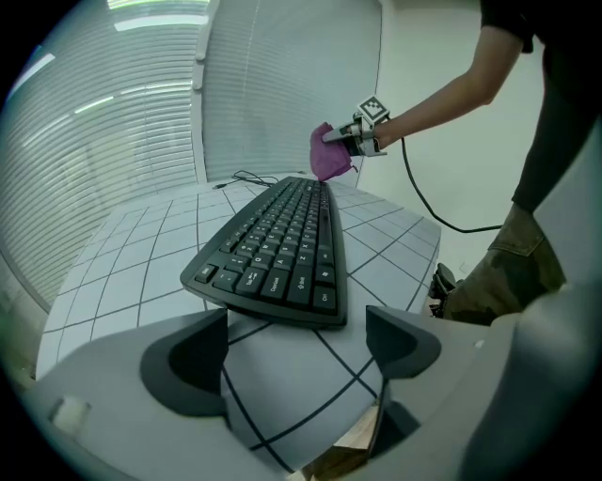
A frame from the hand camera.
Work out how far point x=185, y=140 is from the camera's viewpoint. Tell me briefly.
Close to 33.3 centimeters.
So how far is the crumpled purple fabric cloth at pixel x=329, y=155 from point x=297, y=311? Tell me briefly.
It's about 42.6 centimeters.
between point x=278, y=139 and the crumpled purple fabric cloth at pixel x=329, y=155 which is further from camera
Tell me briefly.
Point x=278, y=139 is the farther one.
